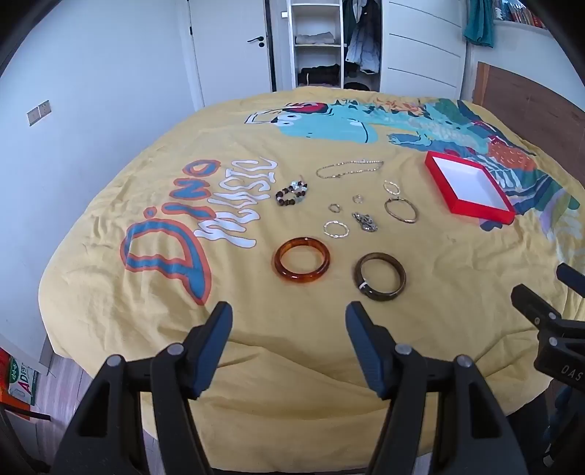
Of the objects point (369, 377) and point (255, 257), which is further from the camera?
point (255, 257)

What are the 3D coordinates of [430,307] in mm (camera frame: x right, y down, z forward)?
(189, 82, 251)

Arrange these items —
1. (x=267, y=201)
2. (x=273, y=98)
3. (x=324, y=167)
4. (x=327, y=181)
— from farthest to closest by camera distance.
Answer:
(x=273, y=98)
(x=324, y=167)
(x=327, y=181)
(x=267, y=201)

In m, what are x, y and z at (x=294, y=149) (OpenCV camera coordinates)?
(0.013, -0.255, 0.551)

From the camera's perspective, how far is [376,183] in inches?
17.34

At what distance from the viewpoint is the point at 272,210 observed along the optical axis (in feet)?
1.263

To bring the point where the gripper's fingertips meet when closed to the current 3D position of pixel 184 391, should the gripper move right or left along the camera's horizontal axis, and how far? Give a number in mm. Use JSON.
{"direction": "left", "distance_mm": 35}

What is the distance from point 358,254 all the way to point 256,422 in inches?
10.04

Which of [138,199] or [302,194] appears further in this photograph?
[138,199]

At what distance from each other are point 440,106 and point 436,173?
3.050 feet

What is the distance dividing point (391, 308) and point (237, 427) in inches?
8.77

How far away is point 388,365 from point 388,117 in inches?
38.38

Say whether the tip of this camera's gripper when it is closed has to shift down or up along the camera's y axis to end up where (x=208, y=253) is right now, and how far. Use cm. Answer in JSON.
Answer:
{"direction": "up", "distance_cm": 2.5}

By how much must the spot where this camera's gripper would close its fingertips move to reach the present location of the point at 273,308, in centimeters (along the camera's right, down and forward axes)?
(-2.0, 4.1, 13.4)

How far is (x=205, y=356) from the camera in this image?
7.4 cm

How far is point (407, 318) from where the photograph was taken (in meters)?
0.246

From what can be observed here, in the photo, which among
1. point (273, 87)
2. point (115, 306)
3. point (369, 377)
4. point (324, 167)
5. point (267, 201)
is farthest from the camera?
point (273, 87)

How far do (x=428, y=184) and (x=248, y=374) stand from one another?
0.512 metres

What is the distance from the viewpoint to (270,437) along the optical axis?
14.1cm

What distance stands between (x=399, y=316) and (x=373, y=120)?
0.762m

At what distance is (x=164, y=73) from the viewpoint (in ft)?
4.543

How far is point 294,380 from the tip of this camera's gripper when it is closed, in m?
0.122

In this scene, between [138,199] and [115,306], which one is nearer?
[115,306]

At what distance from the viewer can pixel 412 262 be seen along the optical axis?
304mm

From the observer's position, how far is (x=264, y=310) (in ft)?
0.862

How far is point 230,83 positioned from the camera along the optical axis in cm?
175.5

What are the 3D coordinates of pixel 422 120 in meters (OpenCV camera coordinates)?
(0.586, -0.555, 0.749)
